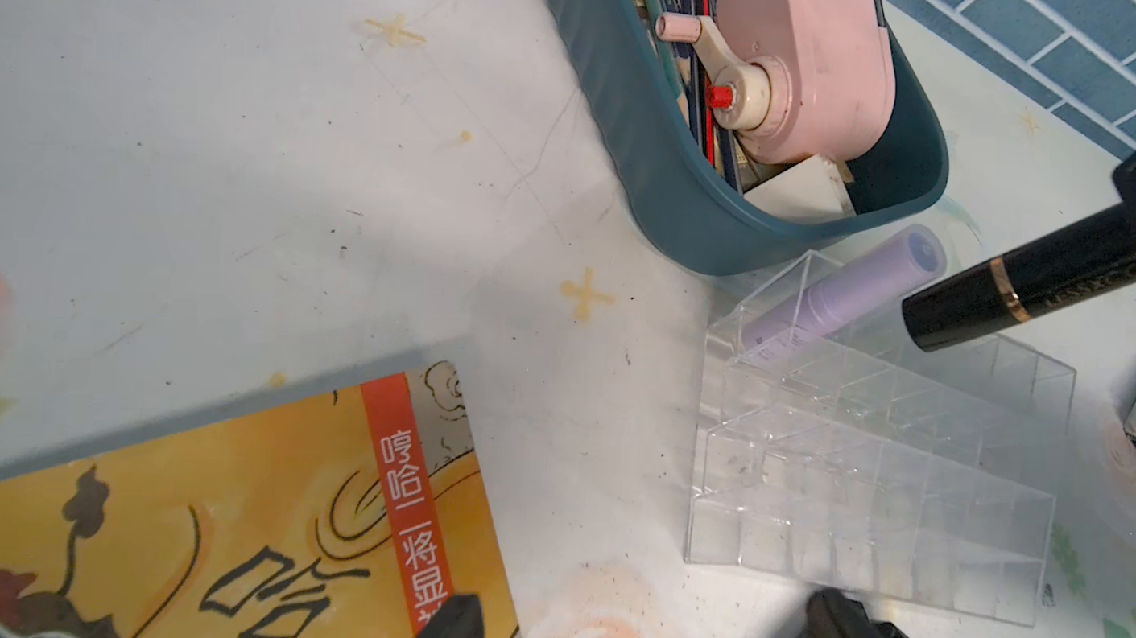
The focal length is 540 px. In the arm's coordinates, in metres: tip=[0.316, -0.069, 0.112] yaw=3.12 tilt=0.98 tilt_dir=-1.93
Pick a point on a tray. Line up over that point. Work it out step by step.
Tray: pixel (600, 53)
Going straight down, the gripper lands at: (509, 582)
Gap right in the image ≈ 0.010 m
Gap up in the image ≈ 0.187 m
Image right, in the arm's axes = (cos(yaw), sin(yaw)) = (cos(3.12), sin(3.12)) = (-1.000, 0.022)
Image up, in the arm's axes = (-sin(yaw), cos(yaw)) = (-0.022, -1.000)
Move = gap right × image right + gap up × image up = 0.010 × (-1.000, 0.022) + 0.187 × (-0.022, -1.000) = (-0.014, -0.187) m
Target = tip + move = (0.316, -0.069) + (-0.014, -0.187) = (0.302, -0.256) m
Distance to move = √((-0.014)² + (-0.187)²) = 0.188 m
Lined up already (within 0.02 m)? 0.188 ≥ 0.02, so no
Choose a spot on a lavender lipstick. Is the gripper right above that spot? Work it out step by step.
Lavender lipstick: pixel (851, 286)
Going straight down, the gripper lands at: (509, 582)
Gap right in the image ≈ 0.080 m
Gap up in the image ≈ 0.079 m
Image right, in the arm's axes = (cos(yaw), sin(yaw)) = (cos(3.12), sin(3.12)) = (-1.000, 0.022)
Image up, in the arm's axes = (-sin(yaw), cos(yaw)) = (-0.022, -1.000)
Move = gap right × image right + gap up × image up = 0.080 × (-1.000, 0.022) + 0.079 × (-0.022, -1.000) = (-0.082, -0.077) m
Target = tip + move = (0.316, -0.069) + (-0.082, -0.077) = (0.234, -0.146) m
Distance to move = √((-0.082)² + (-0.077)²) = 0.112 m
Lined up (within 0.02 m)? 0.112 ≥ 0.02, so no
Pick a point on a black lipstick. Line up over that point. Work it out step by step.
Black lipstick: pixel (1000, 299)
Going straight down, the gripper lands at: (509, 582)
Gap right in the image ≈ 0.080 m
Gap up in the image ≈ 0.058 m
Image right, in the arm's axes = (cos(yaw), sin(yaw)) = (cos(3.12), sin(3.12)) = (-1.000, 0.022)
Image up, in the arm's axes = (-sin(yaw), cos(yaw)) = (-0.022, -1.000)
Move = gap right × image right + gap up × image up = 0.080 × (-1.000, 0.022) + 0.058 × (-0.022, -1.000) = (-0.081, -0.056) m
Target = tip + move = (0.316, -0.069) + (-0.081, -0.056) = (0.235, -0.125) m
Distance to move = √((-0.081)² + (-0.056)²) = 0.098 m
Lined up already (within 0.02 m)? 0.098 ≥ 0.02, so no
